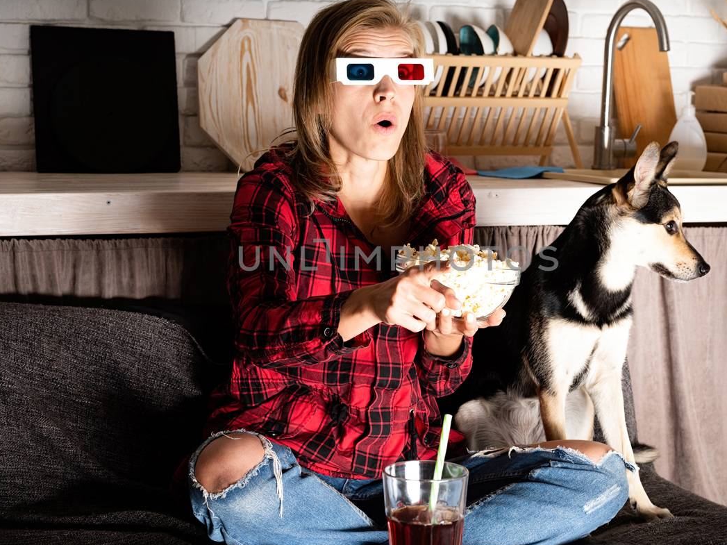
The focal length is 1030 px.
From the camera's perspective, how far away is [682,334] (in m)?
2.45

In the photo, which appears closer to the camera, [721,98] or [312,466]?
[312,466]

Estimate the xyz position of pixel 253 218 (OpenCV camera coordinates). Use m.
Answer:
(-0.18, -0.09, 1.67)

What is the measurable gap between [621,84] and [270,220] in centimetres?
159

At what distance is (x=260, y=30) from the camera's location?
2646 mm

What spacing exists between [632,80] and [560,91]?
0.27 m

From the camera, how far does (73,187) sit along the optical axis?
2130mm

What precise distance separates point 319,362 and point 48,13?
56.9 inches

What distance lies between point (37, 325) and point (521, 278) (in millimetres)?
886

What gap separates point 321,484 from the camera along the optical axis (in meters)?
1.59

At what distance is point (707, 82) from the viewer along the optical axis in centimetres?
306

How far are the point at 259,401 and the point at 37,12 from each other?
52.9 inches

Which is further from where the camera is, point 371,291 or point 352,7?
point 352,7

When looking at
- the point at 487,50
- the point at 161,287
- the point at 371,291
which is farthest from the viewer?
the point at 487,50

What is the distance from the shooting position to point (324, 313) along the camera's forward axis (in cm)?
145

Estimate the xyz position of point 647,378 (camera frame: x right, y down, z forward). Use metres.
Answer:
(0.67, 0.25, 2.43)

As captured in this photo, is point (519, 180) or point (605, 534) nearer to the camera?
point (605, 534)

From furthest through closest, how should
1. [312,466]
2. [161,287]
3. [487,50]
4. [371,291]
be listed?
[487,50]
[161,287]
[312,466]
[371,291]

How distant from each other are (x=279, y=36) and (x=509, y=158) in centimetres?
72

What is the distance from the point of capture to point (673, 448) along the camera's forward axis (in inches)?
97.8

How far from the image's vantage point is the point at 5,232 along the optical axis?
6.59 feet

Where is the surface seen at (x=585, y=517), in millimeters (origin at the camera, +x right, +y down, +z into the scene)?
(345, 381, 1604)

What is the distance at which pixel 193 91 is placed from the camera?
2660mm
